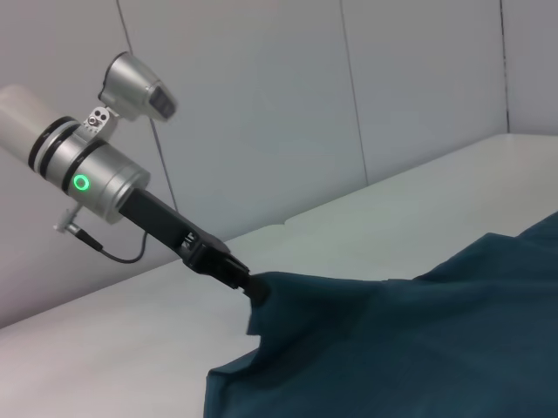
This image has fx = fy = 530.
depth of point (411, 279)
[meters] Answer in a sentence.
Point (411, 279) has a depth from the camera of 0.615 meters.
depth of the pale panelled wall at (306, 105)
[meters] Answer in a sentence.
The pale panelled wall at (306, 105) has a depth from the camera of 0.918 meters.
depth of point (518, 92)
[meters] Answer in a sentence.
Point (518, 92) has a depth from the camera of 1.104 meters.
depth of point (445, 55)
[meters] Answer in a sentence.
Point (445, 55) has a depth from the camera of 1.036 meters.
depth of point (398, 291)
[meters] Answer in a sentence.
Point (398, 291) has a depth from the camera of 0.574 meters.
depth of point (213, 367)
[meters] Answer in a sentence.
Point (213, 367) has a depth from the camera of 0.547 meters.
